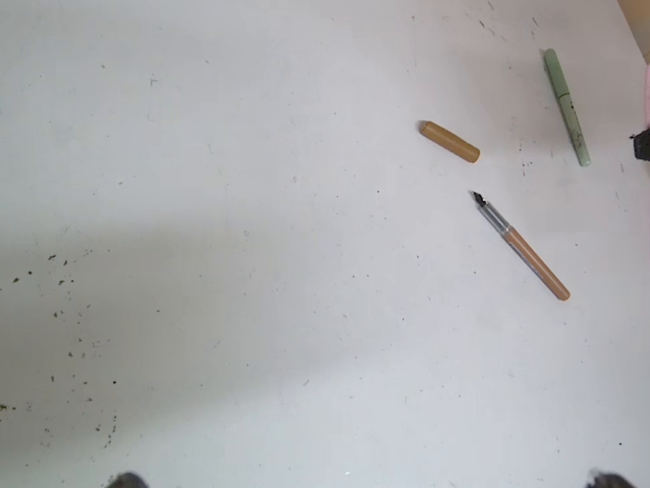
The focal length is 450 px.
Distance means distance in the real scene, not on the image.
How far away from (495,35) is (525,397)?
359 millimetres

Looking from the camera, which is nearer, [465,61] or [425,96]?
[425,96]

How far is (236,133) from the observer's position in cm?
31.7

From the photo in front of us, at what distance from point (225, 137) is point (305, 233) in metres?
0.082

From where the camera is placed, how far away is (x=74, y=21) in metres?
0.303

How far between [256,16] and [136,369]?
0.258 m

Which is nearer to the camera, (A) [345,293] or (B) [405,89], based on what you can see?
(A) [345,293]

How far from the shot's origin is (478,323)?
13.34 inches

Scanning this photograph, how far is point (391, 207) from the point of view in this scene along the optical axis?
0.345 metres

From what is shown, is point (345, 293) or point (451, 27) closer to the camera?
point (345, 293)

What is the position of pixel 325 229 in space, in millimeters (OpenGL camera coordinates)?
(2, 10, -317)

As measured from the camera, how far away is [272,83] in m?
0.343

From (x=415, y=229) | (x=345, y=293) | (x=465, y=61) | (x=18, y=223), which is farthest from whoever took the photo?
(x=465, y=61)

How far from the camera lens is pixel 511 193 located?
1.315 feet

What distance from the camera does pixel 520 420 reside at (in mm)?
323

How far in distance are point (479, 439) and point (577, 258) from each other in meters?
0.205

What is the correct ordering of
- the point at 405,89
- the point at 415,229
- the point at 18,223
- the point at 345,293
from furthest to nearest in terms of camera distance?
the point at 405,89 → the point at 415,229 → the point at 345,293 → the point at 18,223

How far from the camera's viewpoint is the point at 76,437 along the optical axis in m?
0.230

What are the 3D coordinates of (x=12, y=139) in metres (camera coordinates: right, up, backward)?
(-0.170, 0.054, -0.266)

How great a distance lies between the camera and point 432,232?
1.153 ft

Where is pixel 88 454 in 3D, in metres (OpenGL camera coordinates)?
(-0.113, -0.095, -0.230)

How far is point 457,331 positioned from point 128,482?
277mm

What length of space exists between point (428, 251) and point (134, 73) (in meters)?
0.235
